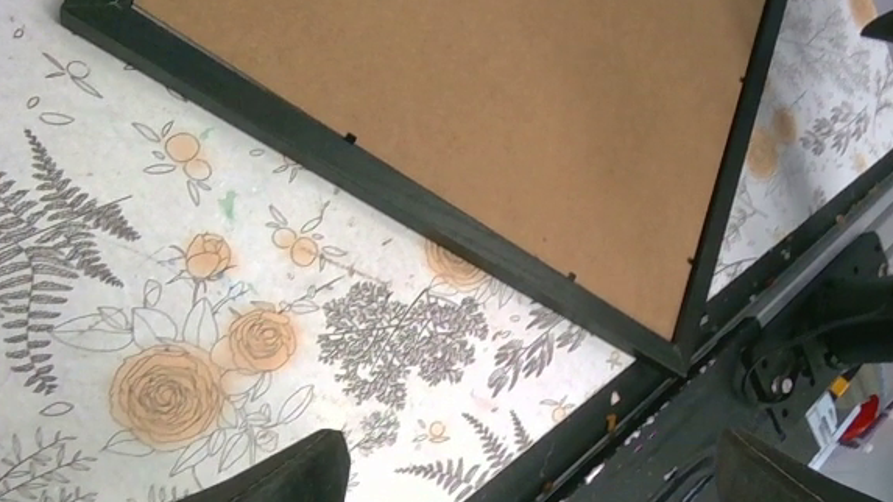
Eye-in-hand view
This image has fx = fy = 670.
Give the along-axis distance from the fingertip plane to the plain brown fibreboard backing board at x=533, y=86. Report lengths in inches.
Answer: 10.3 in
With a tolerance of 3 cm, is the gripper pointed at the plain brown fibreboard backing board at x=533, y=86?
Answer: no
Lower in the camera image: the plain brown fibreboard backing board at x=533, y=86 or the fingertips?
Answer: the fingertips
